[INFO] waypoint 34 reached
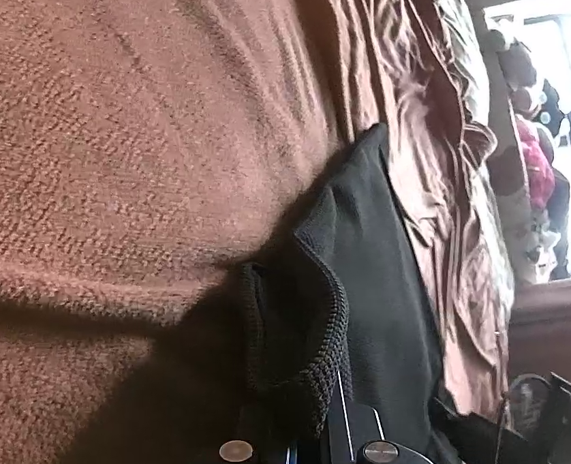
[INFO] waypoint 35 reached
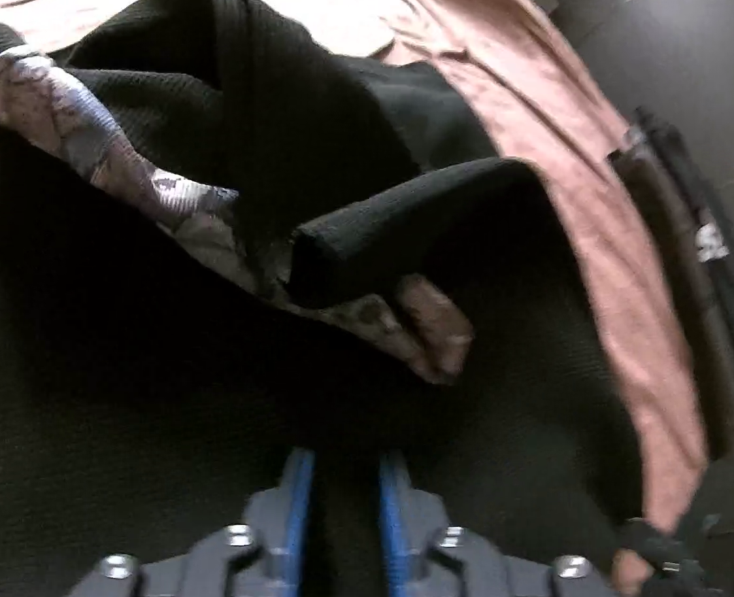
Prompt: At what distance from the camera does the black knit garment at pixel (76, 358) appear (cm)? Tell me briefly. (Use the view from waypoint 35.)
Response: Roughly 8.7 cm from the viewpoint.

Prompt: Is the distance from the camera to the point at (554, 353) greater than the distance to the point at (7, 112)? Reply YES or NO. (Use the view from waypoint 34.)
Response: YES

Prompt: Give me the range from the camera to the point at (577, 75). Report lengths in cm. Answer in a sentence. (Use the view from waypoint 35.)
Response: That's 40.0 cm.

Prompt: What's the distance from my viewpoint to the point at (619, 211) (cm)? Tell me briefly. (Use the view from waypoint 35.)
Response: Roughly 28.6 cm from the viewpoint.

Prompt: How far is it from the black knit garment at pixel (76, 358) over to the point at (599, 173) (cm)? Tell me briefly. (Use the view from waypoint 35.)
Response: Best guess: 37.2 cm.

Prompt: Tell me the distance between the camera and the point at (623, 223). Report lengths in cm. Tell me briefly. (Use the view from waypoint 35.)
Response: Looks like 28.1 cm.

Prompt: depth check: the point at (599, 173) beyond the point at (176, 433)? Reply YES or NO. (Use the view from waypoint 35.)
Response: YES

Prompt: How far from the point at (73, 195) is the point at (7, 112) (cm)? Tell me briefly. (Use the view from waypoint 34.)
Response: Estimated: 3.0 cm.

